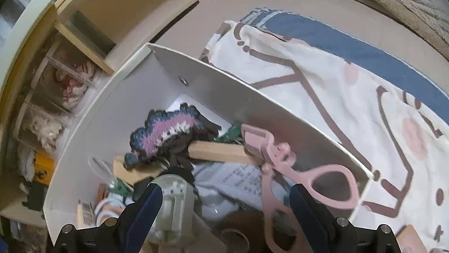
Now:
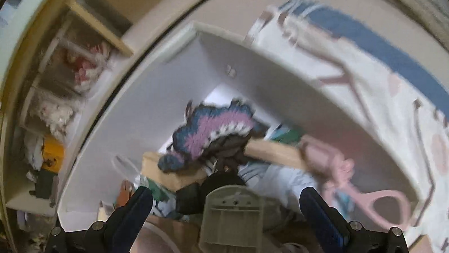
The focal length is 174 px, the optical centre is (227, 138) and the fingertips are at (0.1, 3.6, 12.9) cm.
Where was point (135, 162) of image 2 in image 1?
[108, 164]
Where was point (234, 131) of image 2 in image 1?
[180, 130]
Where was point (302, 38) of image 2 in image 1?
[254, 45]
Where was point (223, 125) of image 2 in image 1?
[172, 126]
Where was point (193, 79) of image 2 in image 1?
[154, 90]
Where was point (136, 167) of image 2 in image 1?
[109, 168]
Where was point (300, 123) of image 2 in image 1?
[247, 121]
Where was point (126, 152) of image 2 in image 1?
[101, 155]
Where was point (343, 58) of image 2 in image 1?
[292, 57]
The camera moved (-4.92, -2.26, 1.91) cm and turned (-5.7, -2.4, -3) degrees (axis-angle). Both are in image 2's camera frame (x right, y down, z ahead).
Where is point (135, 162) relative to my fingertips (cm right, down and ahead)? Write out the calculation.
In image 1: (108, 164)
Lens distortion: too large to triangulate
Depth ≈ 21.3 cm
Right of the camera ≈ -12.5 cm
Down from the camera ≈ 3.4 cm
Offset = (right, down, depth) − fingertips = (-12.5, 3.4, 21.3) − (0.1, 3.6, 12.9) = (-12.6, -0.2, 8.4) cm
Between the fingers? no
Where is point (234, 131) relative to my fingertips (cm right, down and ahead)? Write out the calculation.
In image 1: (180, 130)
Lens distortion: small
With the camera's turn undone = (180, 130) rotated by (5.7, 2.4, 3) degrees = (188, 110)
Parallax in x = 188 − 234 = -46 px
Pixels from centre = 188 − 227 = -39 px
Depth = (focal length × move right − pixels from centre × move ahead) ÷ parallax = (174 × (-4.92) − (-39) × 1.91) ÷ (-46) = (-856.08 − (-74.49)) ÷ (-46) = -781.59 ÷ (-46) = 17.0 cm
Right of the camera = (x − centre x) × depth ÷ focal length = (234 − 227) × 17.0 ÷ 174 = 0.7 cm
Down from the camera = (y − centre y) × depth ÷ focal length = (131 − 138) × 17.0 ÷ 174 = -0.7 cm
Offset = (right, down, depth) − fingertips = (0.7, -0.7, 17.0) − (0.1, 3.6, 12.9) = (0.6, -4.3, 4.1) cm
Between the fingers? no
